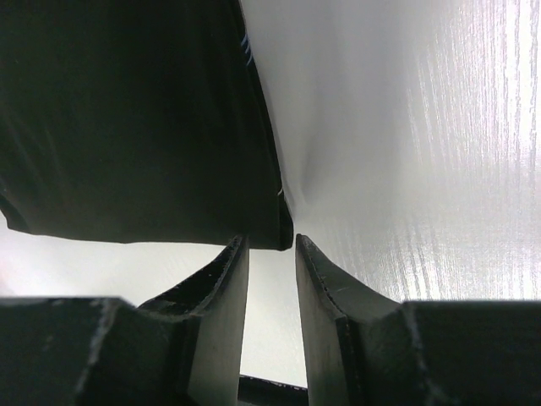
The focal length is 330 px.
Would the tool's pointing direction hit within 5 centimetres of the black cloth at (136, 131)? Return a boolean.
False
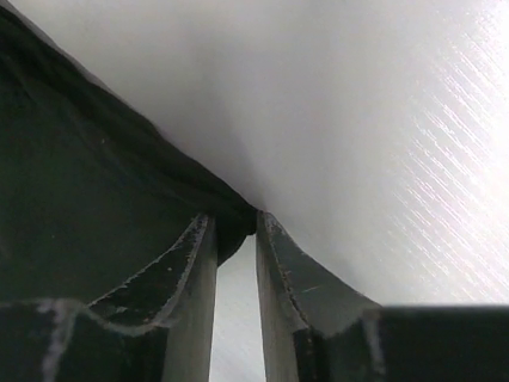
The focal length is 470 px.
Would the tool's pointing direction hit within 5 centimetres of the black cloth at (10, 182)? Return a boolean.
False
